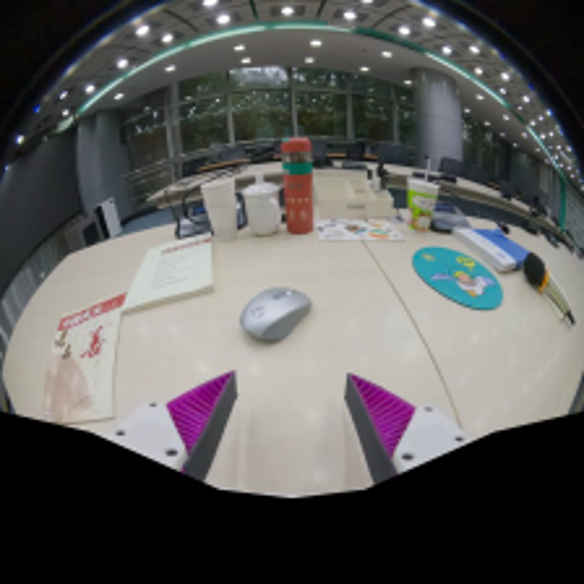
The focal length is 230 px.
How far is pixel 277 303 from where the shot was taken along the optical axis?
275 millimetres

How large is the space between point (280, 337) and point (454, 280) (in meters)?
0.334

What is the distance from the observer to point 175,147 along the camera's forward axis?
12.431 feet

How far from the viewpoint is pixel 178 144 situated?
3782 mm

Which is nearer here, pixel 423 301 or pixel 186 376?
pixel 186 376

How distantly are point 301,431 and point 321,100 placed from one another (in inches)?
225.37

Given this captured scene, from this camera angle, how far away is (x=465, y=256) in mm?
415

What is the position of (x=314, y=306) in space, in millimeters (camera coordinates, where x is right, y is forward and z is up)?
(31, 320, -21)

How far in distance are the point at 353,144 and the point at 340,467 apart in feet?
10.527

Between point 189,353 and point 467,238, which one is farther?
point 467,238

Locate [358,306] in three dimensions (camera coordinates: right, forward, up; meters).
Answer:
(0.094, 0.315, -0.021)

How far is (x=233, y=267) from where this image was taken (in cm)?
42.1

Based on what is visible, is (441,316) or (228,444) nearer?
(228,444)

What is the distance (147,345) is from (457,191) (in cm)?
235.1

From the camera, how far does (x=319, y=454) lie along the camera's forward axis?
6.25 inches

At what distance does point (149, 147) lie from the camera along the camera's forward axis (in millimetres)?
3506

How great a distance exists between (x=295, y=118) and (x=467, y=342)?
5.389m

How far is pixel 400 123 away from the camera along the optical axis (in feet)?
13.376

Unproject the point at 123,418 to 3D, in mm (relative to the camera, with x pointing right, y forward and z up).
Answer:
(-193, 172, -146)

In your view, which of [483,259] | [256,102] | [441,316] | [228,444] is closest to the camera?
[228,444]

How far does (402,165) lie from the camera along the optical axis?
8.340 feet

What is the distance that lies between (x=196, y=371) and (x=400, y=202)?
1948 mm

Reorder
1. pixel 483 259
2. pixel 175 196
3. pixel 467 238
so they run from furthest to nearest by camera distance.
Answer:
1. pixel 175 196
2. pixel 467 238
3. pixel 483 259
